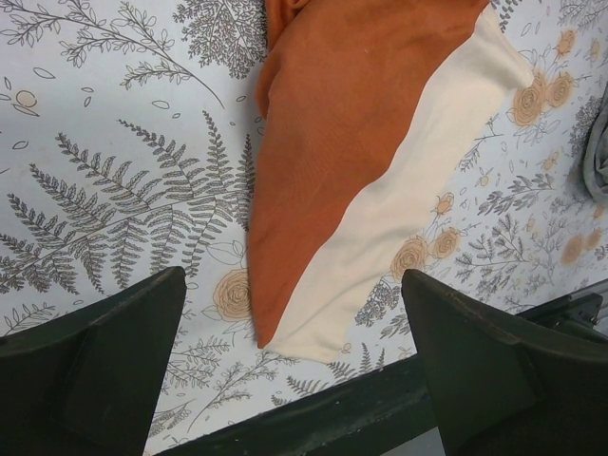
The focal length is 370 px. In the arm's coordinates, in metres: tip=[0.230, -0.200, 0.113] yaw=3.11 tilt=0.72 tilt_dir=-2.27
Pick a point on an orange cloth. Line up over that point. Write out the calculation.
Orange cloth: at (347, 70)
Going straight down, the gripper lands at: (220, 215)
Gap right in the image ≈ 0.066 m
Gap up in the image ≈ 0.083 m
Image right, in the arm's axes = (cos(yaw), sin(yaw)) = (cos(3.11), sin(3.11)) = (-1.000, 0.032)
Image up, in the arm's axes = (-sin(yaw), cos(yaw)) = (-0.032, -1.000)
Move = gap right * image right + gap up * image up = 0.066 * (-1.000, 0.032) + 0.083 * (-0.032, -1.000) = (-0.069, -0.081) m
Goal = tip + move = (0.230, -0.200) + (-0.069, -0.081) = (0.161, -0.281) m
Distance to move = sqrt((-0.069)^2 + (-0.081)^2) = 0.106 m
Lined up before the move (within 0.02 m)? 0.106 >= 0.02, so no
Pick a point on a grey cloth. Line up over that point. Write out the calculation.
Grey cloth: at (596, 154)
Going straight down, the gripper lands at: (220, 215)
Gap right in the image ≈ 0.367 m
Gap up in the image ≈ 0.021 m
Image right, in the arm's axes = (cos(yaw), sin(yaw)) = (cos(3.11), sin(3.11)) = (-1.000, 0.032)
Image up, in the arm's axes = (-sin(yaw), cos(yaw)) = (-0.032, -1.000)
Move = gap right * image right + gap up * image up = 0.367 * (-1.000, 0.032) + 0.021 * (-0.032, -1.000) = (-0.368, -0.009) m
Goal = tip + move = (0.230, -0.200) + (-0.368, -0.009) = (-0.138, -0.209) m
Distance to move = sqrt((-0.368)^2 + (-0.009)^2) = 0.368 m
Lined up before the move (within 0.02 m)? 0.368 >= 0.02, so no
